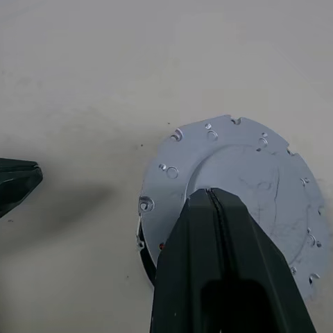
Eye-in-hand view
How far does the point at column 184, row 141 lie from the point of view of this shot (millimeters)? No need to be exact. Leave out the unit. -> 111
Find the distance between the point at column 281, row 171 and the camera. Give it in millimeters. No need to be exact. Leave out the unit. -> 117
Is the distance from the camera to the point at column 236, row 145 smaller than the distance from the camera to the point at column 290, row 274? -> no
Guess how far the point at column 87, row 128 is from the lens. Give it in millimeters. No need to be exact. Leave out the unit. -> 238
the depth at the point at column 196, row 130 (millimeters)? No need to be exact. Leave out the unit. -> 114
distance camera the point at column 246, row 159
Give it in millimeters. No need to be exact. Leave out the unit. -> 114
